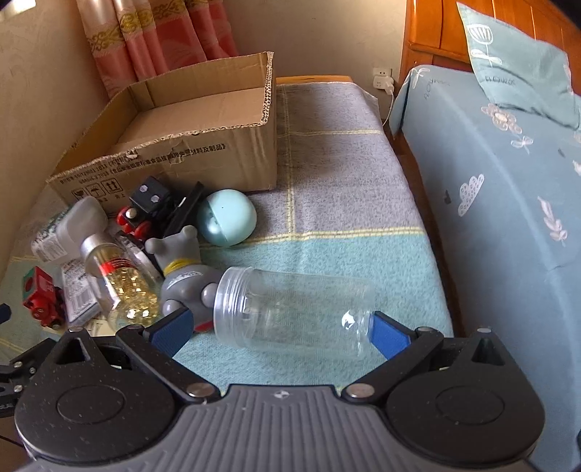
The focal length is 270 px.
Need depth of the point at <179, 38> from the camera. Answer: ~52.7 cm
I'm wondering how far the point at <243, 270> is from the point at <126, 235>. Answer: ~13.5 cm
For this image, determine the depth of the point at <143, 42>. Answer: ~40.1 cm
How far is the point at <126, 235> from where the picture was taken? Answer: ~22.0 cm
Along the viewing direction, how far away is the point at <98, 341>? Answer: ~7.7 cm
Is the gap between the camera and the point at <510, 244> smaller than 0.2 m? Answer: no
